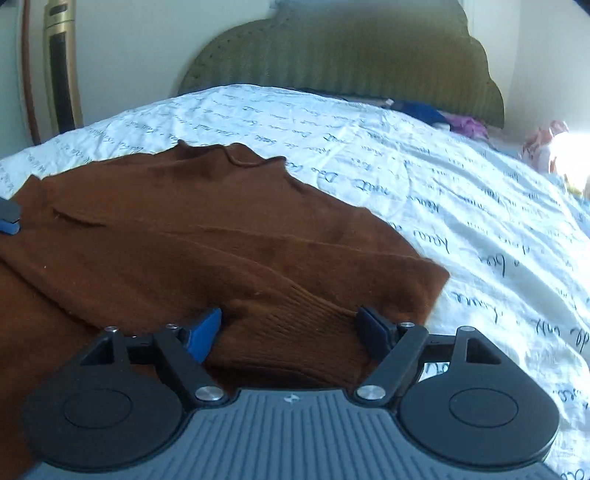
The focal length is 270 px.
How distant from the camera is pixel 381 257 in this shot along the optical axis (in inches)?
7.45

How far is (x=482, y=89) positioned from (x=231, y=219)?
196.7 cm

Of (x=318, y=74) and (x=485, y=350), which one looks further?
(x=318, y=74)

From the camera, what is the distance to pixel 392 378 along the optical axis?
6.2 centimetres

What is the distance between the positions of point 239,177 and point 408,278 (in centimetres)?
19.5

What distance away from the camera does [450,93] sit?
124.7 cm

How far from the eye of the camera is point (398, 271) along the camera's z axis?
0.579ft

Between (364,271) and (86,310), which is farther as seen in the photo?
(364,271)

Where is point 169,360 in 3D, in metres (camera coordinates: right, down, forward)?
(-0.035, 0.032, 0.068)

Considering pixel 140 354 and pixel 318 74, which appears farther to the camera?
pixel 318 74

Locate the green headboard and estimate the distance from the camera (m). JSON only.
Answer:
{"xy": [342, 59], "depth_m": 1.012}

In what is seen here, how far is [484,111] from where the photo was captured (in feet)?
4.55

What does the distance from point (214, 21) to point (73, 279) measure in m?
1.15

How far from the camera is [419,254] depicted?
8.26 inches

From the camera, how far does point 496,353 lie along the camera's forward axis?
0.222 ft

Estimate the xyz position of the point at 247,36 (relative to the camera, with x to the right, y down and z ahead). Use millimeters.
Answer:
(-175, -840, 851)

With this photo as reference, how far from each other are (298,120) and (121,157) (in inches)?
12.59

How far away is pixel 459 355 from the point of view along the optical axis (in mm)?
67
